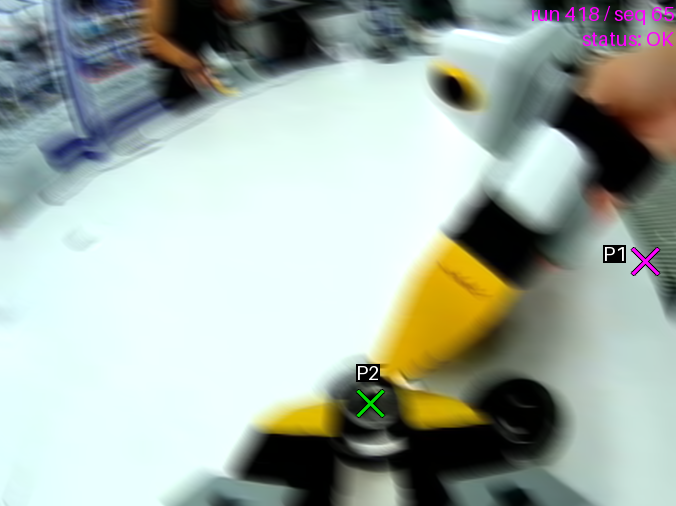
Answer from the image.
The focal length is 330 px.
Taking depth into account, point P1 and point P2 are 9 inches apart.
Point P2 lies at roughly 5 inches from the camera.
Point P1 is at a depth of 6 inches.
